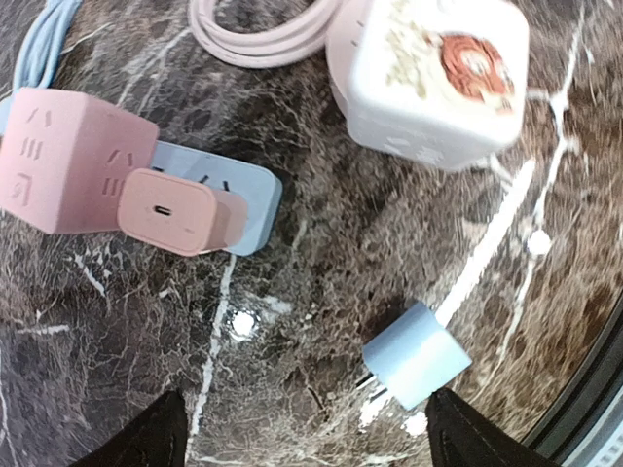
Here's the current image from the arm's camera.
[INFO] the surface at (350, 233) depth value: 17.7 centimetres
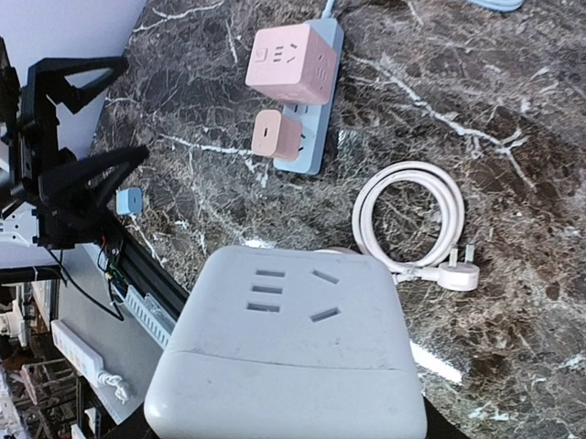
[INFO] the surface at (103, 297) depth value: 56.6 centimetres
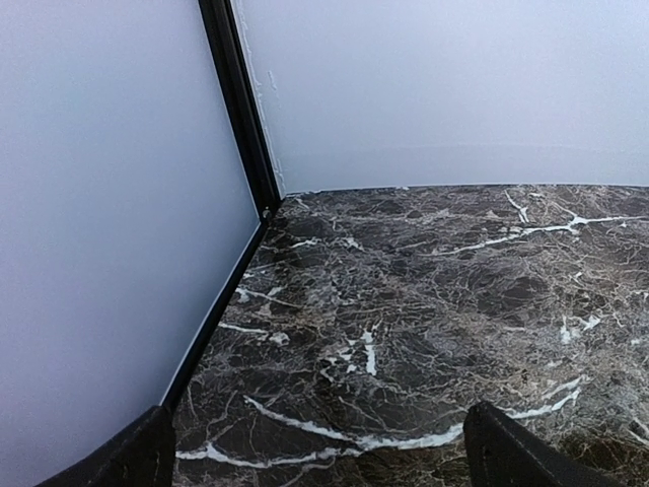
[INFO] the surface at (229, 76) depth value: 39.6 centimetres
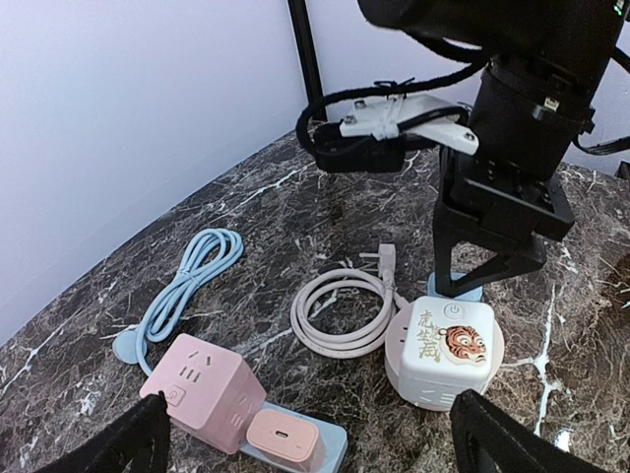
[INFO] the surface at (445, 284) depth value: 20.3 centimetres
